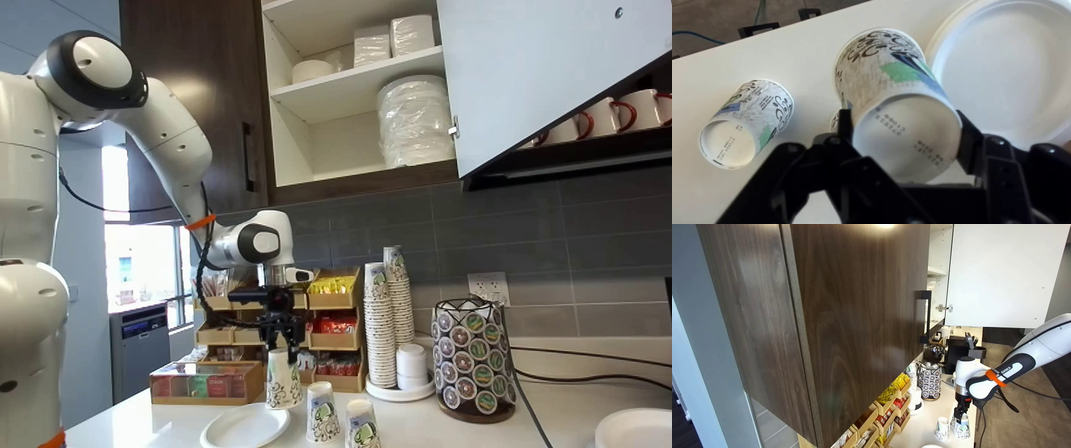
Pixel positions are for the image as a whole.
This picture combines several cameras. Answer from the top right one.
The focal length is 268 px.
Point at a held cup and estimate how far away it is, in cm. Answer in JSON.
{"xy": [906, 147], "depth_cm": 14.9}
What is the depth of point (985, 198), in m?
0.083
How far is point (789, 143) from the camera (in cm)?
11.6
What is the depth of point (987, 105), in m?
0.374
